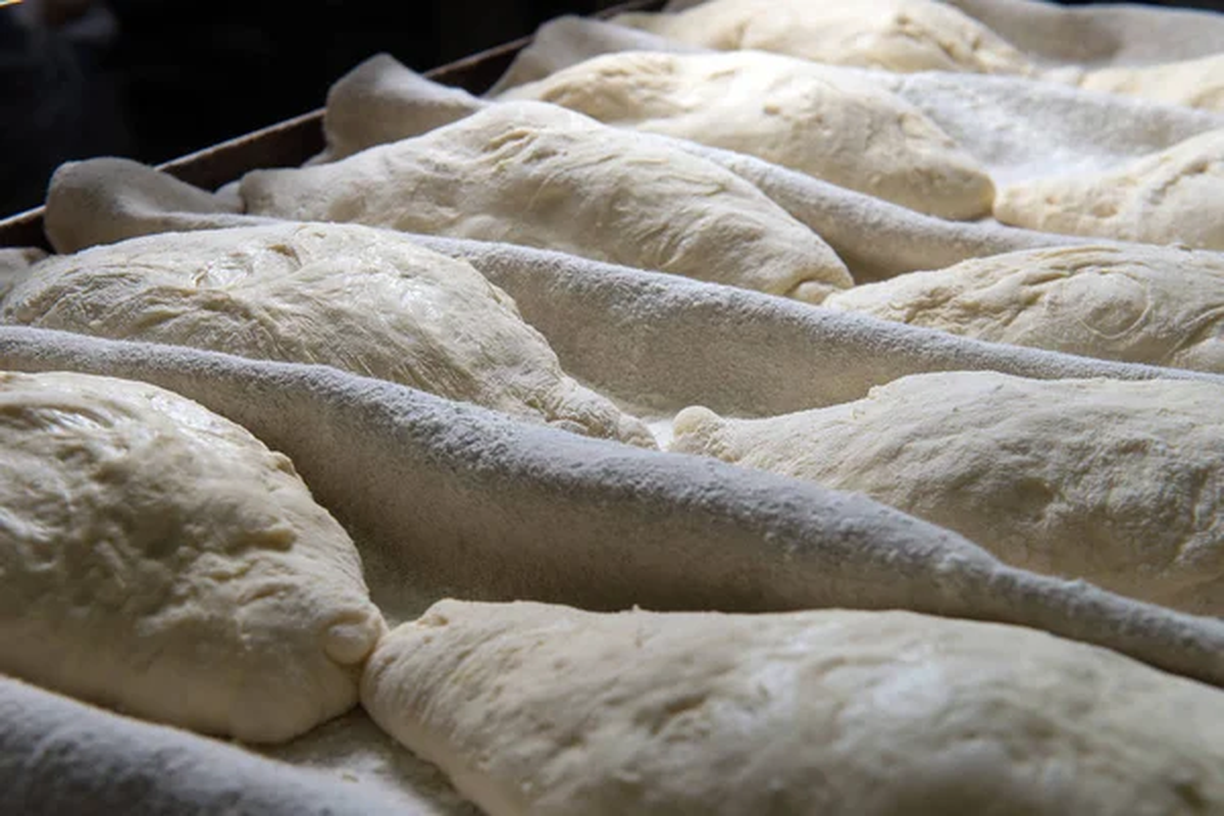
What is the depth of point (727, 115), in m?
0.726
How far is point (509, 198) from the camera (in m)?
0.637
